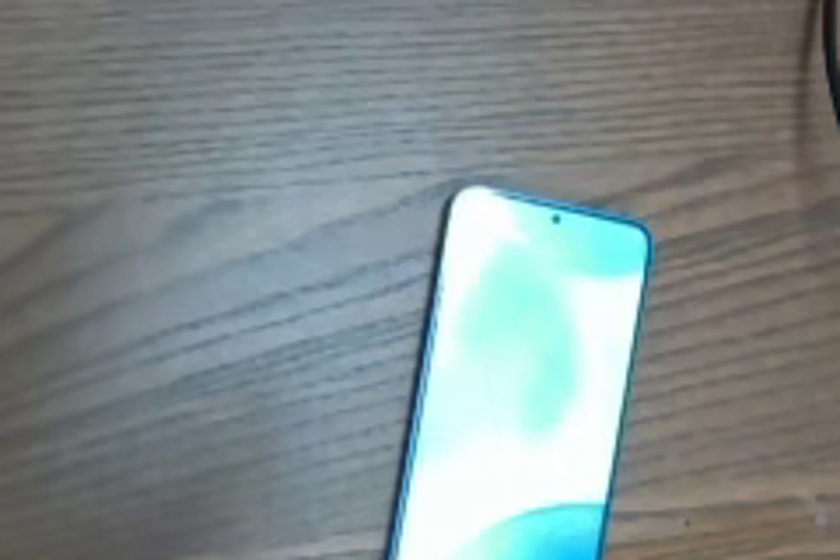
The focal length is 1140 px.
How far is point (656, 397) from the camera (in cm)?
41.5
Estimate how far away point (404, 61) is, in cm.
39.6
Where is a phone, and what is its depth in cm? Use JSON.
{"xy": [544, 260], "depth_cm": 39.7}
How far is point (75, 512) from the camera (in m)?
0.37
